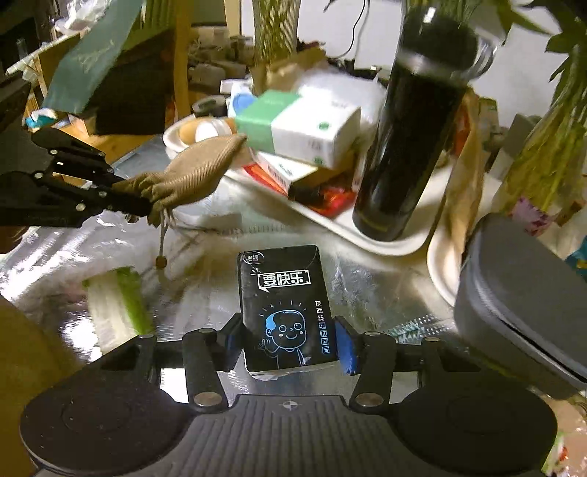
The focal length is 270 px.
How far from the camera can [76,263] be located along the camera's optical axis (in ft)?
0.863

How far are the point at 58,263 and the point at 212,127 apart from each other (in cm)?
26.9

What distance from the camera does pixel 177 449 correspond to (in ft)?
0.123

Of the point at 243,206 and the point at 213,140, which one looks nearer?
the point at 213,140

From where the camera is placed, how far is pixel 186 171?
0.723ft

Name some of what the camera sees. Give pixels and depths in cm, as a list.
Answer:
- tall black cylindrical bottle (414, 136): 19.6 cm
- white rectangular tray (396, 242): 28.9 cm
- green-and-white cardboard box (298, 124): 27.7 cm
- green-and-white soft packet (117, 304): 21.4 cm
- reflective silver-foil tabletop (367, 286): 26.6 cm

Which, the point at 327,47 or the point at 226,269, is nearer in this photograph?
the point at 226,269

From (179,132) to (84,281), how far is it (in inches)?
10.38

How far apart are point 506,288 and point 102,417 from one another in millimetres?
252

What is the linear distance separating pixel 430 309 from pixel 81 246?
413mm

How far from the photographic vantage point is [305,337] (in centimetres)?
13.1

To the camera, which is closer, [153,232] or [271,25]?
[153,232]

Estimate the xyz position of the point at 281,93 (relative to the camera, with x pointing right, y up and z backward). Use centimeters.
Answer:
(-1.2, 21.7, -32.4)

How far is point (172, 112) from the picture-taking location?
1.977 feet

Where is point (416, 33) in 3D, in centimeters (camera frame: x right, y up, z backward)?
(9.0, 15.8, -13.3)

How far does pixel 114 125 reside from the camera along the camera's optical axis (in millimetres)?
495

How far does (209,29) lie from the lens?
2.697ft

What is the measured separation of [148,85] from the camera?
0.520 metres
